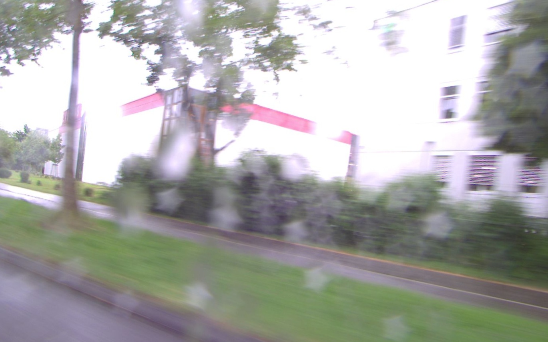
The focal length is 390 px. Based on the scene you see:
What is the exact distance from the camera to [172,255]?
6790 mm

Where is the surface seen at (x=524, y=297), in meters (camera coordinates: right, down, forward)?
(5.32, 2.58, 8.25)

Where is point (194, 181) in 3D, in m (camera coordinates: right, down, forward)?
(-3.25, 0.44, 16.18)

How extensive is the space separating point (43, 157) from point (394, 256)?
5120 cm

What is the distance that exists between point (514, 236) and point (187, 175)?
11.9m

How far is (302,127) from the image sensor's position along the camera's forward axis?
130ft

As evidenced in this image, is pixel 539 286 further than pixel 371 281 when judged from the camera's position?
Yes

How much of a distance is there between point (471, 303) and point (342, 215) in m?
5.87

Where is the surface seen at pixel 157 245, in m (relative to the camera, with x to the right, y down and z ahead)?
(-2.52, 1.54, 8.41)

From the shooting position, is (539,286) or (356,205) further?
(356,205)

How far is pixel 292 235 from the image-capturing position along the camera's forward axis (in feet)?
41.8

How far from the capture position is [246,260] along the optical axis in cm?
804

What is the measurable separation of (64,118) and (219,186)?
277 inches

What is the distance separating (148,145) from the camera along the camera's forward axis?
1429 inches

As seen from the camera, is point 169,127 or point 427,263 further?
point 169,127

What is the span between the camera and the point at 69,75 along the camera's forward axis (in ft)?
29.5

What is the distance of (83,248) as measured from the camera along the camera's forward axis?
7.19 meters

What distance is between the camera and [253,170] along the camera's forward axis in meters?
14.1

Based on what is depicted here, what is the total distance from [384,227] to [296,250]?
3432 millimetres

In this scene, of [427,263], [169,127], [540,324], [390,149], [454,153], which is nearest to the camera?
[540,324]

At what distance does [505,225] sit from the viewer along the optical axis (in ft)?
33.5

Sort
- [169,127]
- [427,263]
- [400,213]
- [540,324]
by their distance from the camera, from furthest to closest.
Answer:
[169,127] > [400,213] > [427,263] > [540,324]

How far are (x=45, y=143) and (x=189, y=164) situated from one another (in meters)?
42.8
